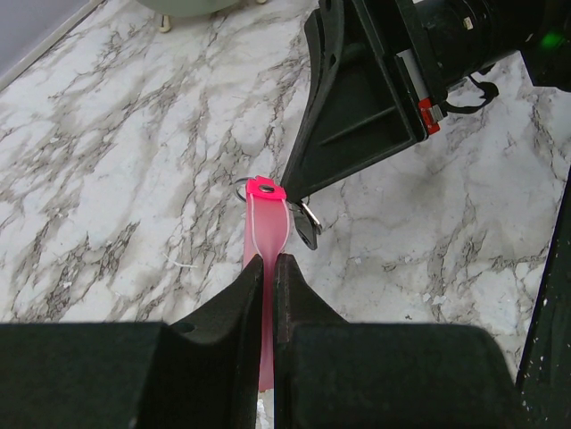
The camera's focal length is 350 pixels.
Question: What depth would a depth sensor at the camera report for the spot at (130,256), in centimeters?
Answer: 35.5

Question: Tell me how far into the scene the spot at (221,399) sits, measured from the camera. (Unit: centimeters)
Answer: 5.6

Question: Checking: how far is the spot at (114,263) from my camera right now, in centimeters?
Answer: 35.3

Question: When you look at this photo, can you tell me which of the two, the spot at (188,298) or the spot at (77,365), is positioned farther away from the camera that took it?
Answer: spot at (188,298)

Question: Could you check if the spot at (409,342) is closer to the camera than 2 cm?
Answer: Nope

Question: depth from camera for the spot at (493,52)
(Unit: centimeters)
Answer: 22.3

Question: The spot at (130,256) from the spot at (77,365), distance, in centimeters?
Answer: 35.5

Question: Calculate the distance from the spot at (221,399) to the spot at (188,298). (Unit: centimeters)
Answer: 29.0

